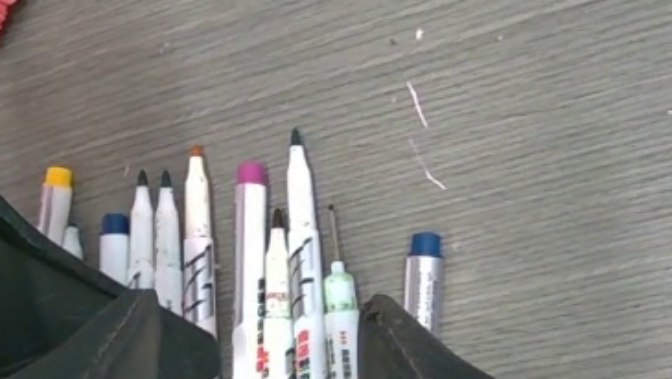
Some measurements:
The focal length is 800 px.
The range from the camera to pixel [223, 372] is 25 centimetres.
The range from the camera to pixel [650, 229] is 24 centimetres.
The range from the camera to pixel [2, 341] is 18 centimetres.
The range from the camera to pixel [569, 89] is 25 centimetres.
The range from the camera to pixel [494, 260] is 25 centimetres.
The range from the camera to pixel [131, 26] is 30 centimetres.
